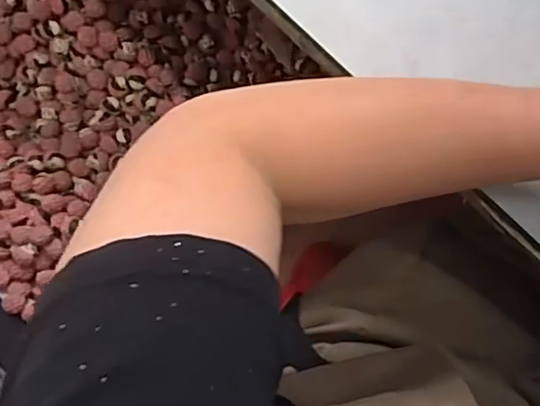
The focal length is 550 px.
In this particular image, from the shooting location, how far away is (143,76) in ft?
2.02

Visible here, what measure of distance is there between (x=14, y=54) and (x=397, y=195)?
537mm

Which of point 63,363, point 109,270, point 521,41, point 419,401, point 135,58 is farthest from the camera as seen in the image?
point 135,58

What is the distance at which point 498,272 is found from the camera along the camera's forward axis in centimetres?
42.1

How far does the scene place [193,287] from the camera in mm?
187

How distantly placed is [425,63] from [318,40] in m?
0.06

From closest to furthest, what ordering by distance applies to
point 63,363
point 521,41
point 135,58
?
point 63,363 → point 521,41 → point 135,58

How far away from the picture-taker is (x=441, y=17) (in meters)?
0.31

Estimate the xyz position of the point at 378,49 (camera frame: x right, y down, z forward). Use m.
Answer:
(0.064, -0.090, 0.318)

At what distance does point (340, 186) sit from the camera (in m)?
0.24

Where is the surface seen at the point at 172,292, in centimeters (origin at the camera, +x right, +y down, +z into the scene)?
(-2.9, 2.8, 18.4)

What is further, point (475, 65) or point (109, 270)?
point (475, 65)

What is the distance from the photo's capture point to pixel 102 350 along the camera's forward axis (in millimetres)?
168

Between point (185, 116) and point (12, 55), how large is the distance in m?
0.47

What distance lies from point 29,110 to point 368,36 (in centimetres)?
44.2

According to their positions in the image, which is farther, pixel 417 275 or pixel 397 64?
pixel 417 275

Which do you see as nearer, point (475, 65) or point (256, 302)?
point (256, 302)

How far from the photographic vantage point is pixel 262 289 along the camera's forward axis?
0.20 meters

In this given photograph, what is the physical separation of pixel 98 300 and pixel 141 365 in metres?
0.03

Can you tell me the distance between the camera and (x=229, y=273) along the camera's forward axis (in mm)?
196

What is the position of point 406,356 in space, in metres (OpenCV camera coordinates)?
(0.089, 0.100, 0.351)

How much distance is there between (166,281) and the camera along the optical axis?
187mm

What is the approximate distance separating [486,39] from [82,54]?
0.45 meters
